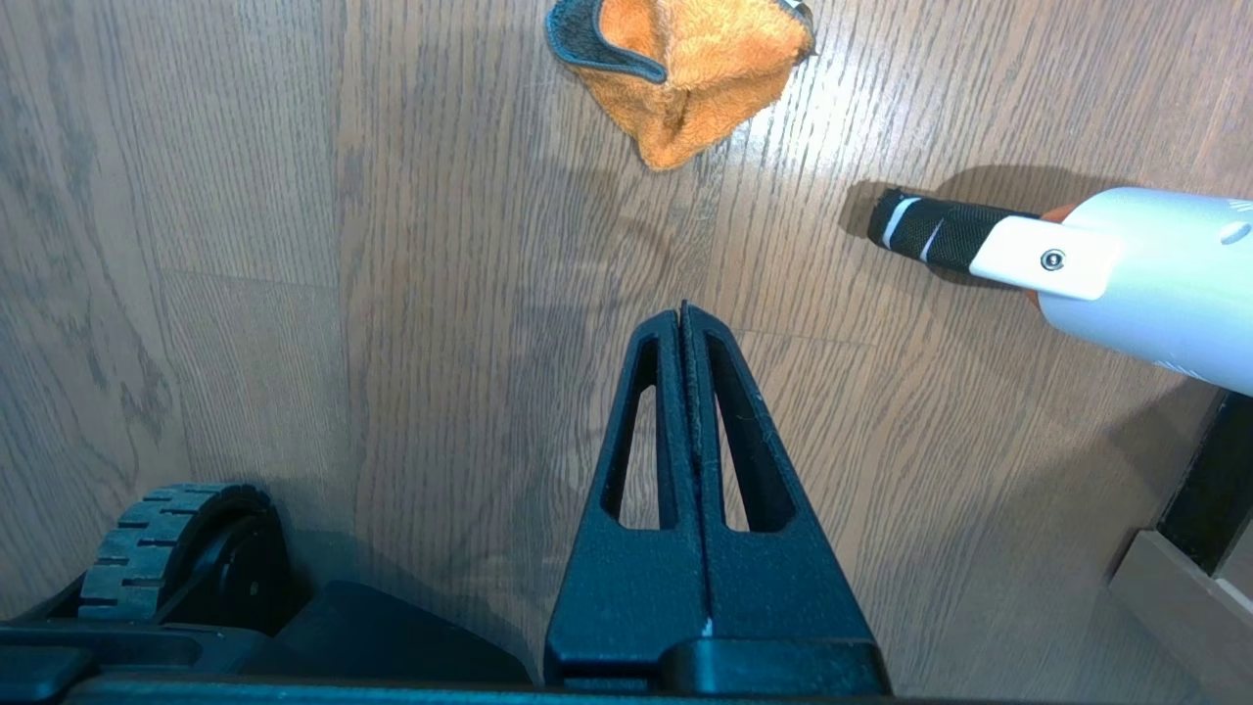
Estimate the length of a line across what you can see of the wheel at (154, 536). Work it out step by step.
True span ≈ 6.0 cm
Opposite edges: (129, 508), (189, 575)
Apparent span = √((189 − 129)² + (575 − 508)²) = 90 px
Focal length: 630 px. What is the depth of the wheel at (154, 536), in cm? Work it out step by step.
Depth = focal length × true span / apparent span = 630 × 6.0 / 90 = 42.0 cm
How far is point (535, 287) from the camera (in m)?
0.433
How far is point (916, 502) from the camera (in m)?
0.489
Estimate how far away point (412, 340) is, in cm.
45.0
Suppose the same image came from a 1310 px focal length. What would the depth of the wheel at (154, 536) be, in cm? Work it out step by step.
Depth = focal length × true span / apparent span = 1310 × 6.0 / 90 = 87.3 cm
